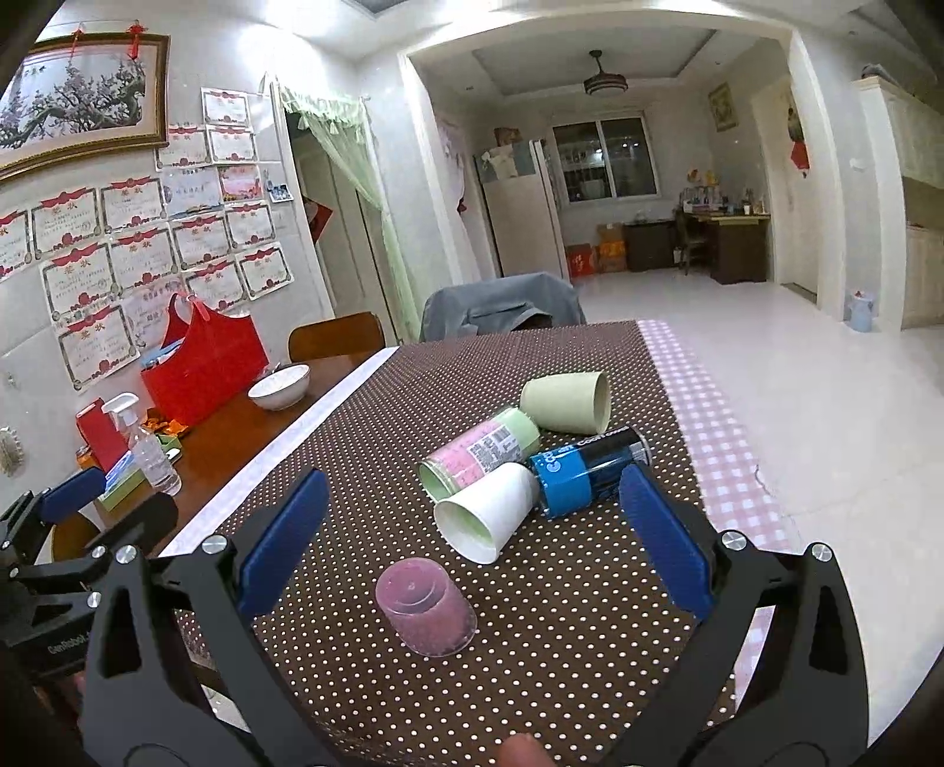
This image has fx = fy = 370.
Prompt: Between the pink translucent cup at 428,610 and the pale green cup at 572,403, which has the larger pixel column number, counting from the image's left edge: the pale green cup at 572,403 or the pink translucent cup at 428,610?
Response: the pale green cup

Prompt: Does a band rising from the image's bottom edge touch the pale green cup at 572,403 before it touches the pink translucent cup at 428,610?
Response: no

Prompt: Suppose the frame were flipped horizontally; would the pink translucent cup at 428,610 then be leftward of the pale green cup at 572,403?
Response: no

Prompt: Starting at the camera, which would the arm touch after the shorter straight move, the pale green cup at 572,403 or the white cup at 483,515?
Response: the white cup

